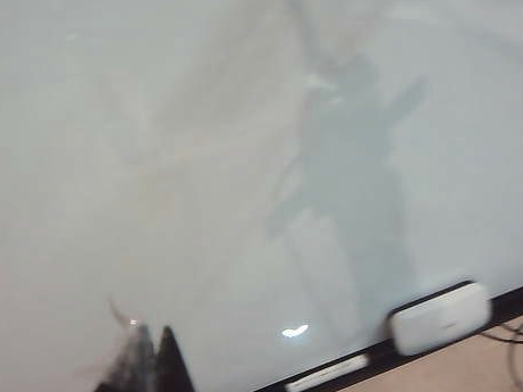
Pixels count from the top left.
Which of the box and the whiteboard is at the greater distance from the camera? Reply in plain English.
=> Looks like the box.
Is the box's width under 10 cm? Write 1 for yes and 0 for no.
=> 1
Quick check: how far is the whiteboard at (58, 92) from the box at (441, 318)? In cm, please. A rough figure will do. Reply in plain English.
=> The distance is about 54 cm.
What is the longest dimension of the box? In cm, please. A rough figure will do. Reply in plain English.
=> Best guess, 14 cm.
